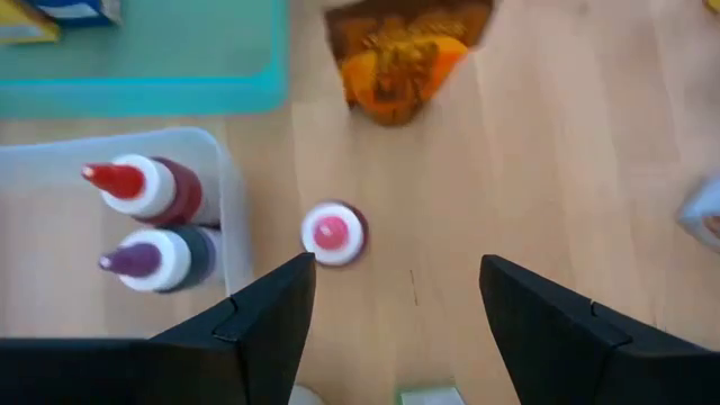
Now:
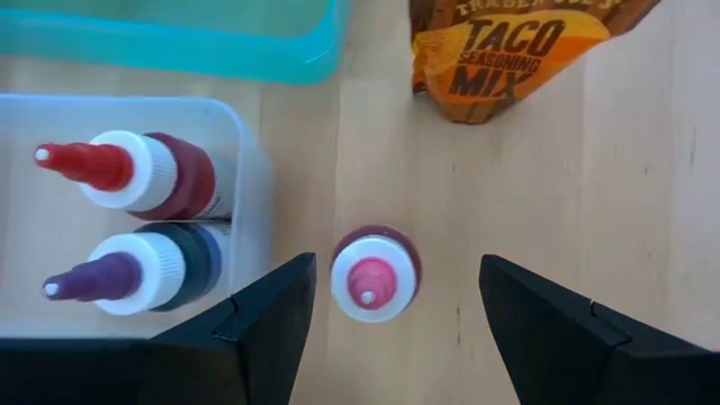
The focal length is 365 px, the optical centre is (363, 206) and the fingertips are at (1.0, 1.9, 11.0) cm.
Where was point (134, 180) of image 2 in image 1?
[146, 191]
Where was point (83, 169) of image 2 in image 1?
[114, 183]
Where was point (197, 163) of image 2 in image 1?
[188, 178]
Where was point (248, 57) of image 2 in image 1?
[215, 94]
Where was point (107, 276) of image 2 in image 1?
[138, 257]
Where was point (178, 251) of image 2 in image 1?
[184, 244]
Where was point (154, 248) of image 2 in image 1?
[168, 239]
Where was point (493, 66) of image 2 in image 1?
[400, 79]
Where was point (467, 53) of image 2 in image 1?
[379, 72]
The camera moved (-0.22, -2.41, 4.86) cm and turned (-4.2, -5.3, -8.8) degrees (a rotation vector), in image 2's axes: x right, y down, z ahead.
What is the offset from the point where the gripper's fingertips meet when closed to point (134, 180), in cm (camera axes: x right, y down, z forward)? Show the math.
In image 1: (146, 191)
Lens distortion: small
With the camera's turn undone = (146, 191) rotated by (4.2, 5.3, 8.8) degrees = (194, 136)
Disparity in x = 194 − 134 = 60 px
Pixels from centre = 194 − 363 = -169 px
Depth = (focal length × move right − pixels from centre × move ahead) ÷ disparity = (365 × (-0.22) − (-169) × 4.86) ÷ 60 = (-80.3 − (-821.34)) ÷ 60 = 741.04 ÷ 60 = 12.4 cm
Right of the camera = (x − centre x) × depth ÷ focal length = (134 − 363) × 12.4 ÷ 365 = -7.8 cm
Down from the camera = (y − centre y) × depth ÷ focal length = (180 − 206) × 12.4 ÷ 365 = -0.9 cm
From the fingertips = (right, down, depth) − fingertips = (-7.8, -0.9, 12.4) − (1.0, 1.9, 11.0) = (-8.8, -2.8, 1.4) cm
Would the fingertips close on that exact spot? no
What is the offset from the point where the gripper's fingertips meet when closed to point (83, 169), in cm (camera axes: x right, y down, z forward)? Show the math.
In image 1: (114, 183)
Lens distortion: small
With the camera's turn undone = (114, 183) rotated by (4.2, 5.3, 8.8) degrees = (166, 124)
Disparity in x = 166 − 83 = 83 px
Pixels from centre = 166 − 363 = -197 px
Depth = (focal length × move right − pixels from centre × move ahead) ÷ disparity = (365 × (-0.22) − (-197) × 4.86) ÷ 83 = (-80.3 − (-957.42)) ÷ 83 = 877.12 ÷ 83 = 10.6 cm
Right of the camera = (x − centre x) × depth ÷ focal length = (83 − 363) × 10.6 ÷ 365 = -8.1 cm
Down from the camera = (y − centre y) × depth ÷ focal length = (169 − 206) × 10.6 ÷ 365 = -1.1 cm
From the fingertips = (right, down, depth) − fingertips = (-8.1, -1.1, 10.6) − (1.0, 1.9, 11.0) = (-9.1, -3.0, -0.4) cm
Would the fingertips close on that exact spot? no
